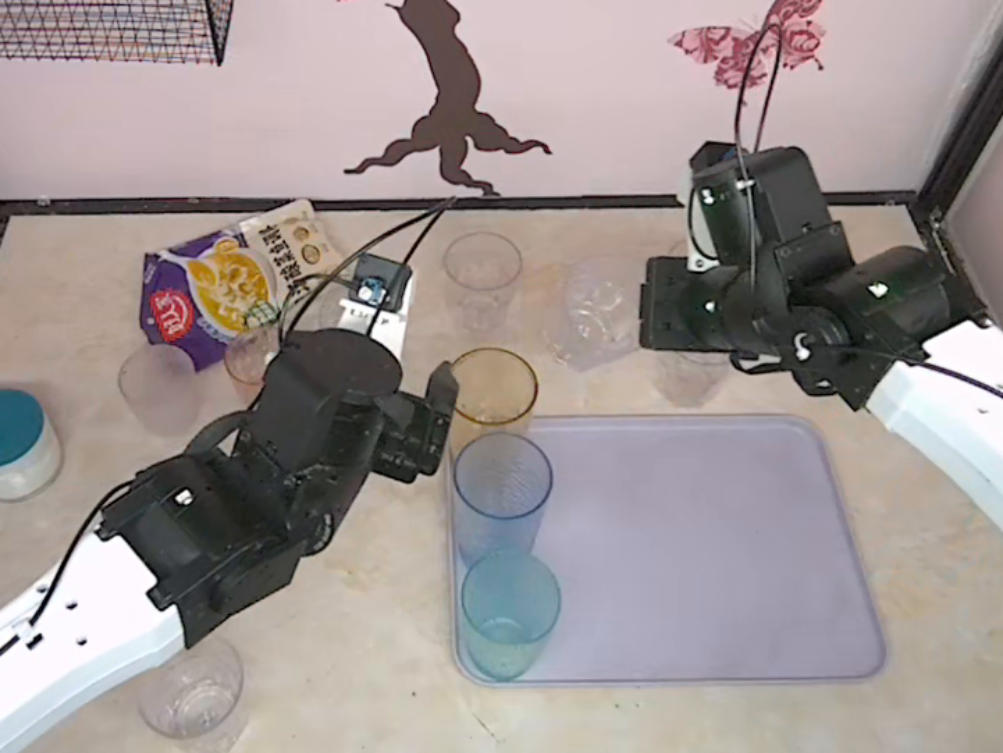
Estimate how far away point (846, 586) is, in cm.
93.0
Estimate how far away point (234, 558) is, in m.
0.493
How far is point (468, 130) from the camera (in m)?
1.210
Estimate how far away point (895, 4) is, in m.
1.097
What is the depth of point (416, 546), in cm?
95.5
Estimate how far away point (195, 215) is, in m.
1.257
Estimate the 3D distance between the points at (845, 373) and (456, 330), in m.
0.591
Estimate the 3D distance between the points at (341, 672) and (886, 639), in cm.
48.1
